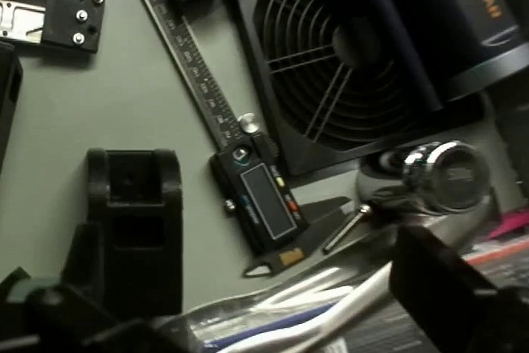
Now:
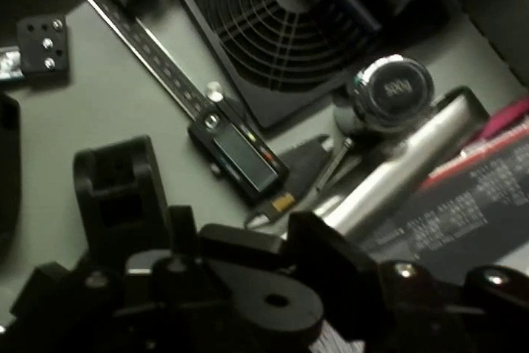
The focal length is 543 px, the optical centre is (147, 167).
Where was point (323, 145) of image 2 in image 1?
[342, 208]
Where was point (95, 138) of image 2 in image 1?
[105, 138]
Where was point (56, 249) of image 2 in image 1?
[28, 255]
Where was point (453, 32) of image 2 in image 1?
[480, 129]
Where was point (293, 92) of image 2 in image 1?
[328, 146]
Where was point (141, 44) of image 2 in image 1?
[183, 49]
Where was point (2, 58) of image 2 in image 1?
[19, 14]
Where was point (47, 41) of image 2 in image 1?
[82, 13]
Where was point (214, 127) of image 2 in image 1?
[241, 160]
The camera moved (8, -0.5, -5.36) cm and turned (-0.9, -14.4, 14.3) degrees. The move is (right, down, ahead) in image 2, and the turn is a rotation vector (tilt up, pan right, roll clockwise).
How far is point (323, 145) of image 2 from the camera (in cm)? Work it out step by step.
Match in image 1: (342, 208)
Lens distortion: small
Corrected for the turn = (342, 208) rotated by (0.9, 14.4, -14.3) degrees = (518, 130)
Parallax in x = 518 - 323 = 195 px
Pixels from centre = 518 - 147 = 371 px
Depth = (focal length * move right - pixels from centre * move ahead) / parallax = (543 * 8 - 371 * (-5.36)) / 195 = (4344 - (-1988.56)) / 195 = 6332.56 / 195 = 32.5 cm
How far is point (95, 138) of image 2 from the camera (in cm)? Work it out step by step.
Match in image 1: (105, 138)
Lens distortion: small
Corrected for the turn = (105, 138) rotated by (0.9, 14.4, -14.3) degrees = (234, 123)
Parallax in x = 234 - 95 = 139 px
Pixels from centre = 234 - 147 = 87 px
Depth = (focal length * move right - pixels from centre * move ahead) / parallax = (543 * 8 - 87 * (-5.36)) / 139 = (4344 - (-466.32)) / 139 = 4810.32 / 139 = 34.6 cm
